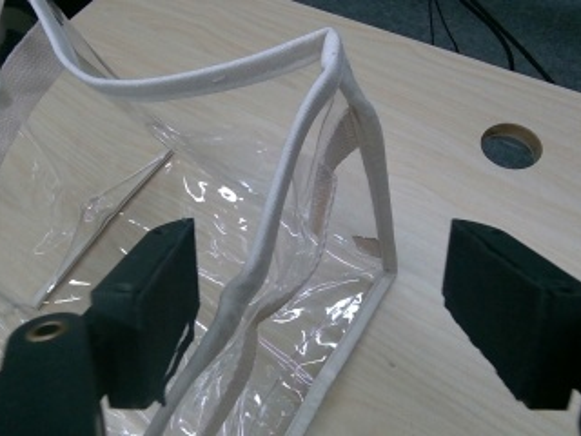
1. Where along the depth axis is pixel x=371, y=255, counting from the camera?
About 31.6 centimetres
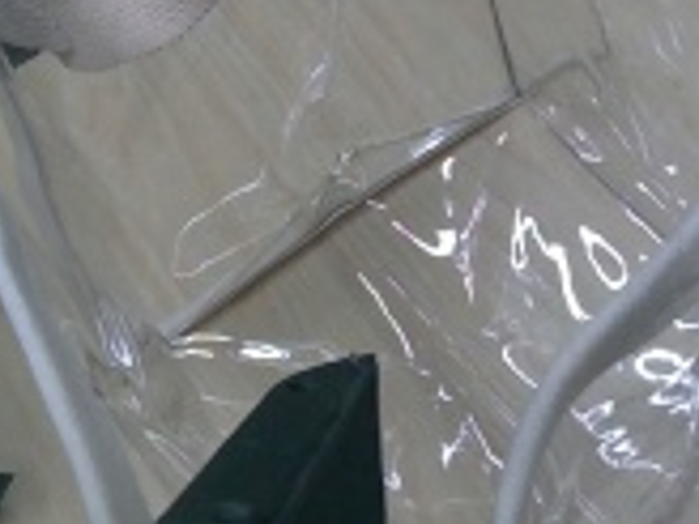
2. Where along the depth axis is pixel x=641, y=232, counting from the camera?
About 35.4 centimetres
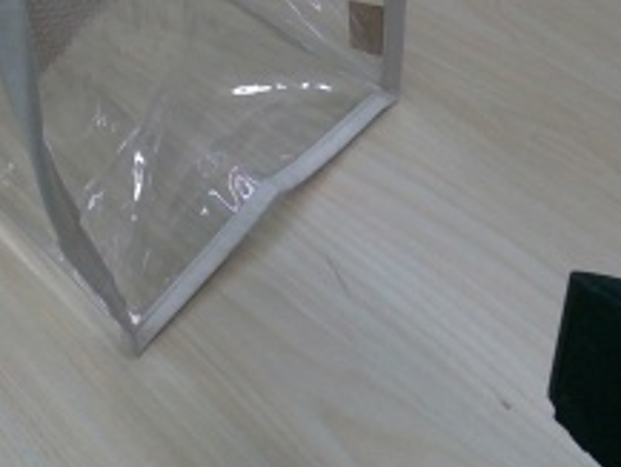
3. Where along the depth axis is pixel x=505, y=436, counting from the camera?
About 26.7 centimetres
